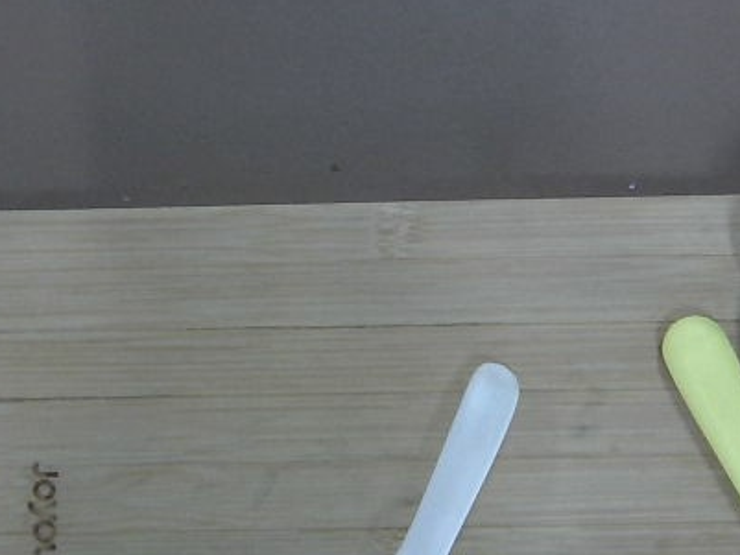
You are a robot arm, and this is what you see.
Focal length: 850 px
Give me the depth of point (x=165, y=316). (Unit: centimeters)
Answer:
29 cm.
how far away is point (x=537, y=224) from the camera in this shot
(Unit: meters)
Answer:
0.28 m.
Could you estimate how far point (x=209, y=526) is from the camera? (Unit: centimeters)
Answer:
29 cm.
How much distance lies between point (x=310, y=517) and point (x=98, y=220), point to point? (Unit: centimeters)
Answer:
12 cm.
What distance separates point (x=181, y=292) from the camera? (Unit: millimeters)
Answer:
293 mm.
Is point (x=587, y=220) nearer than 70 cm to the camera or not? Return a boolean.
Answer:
True
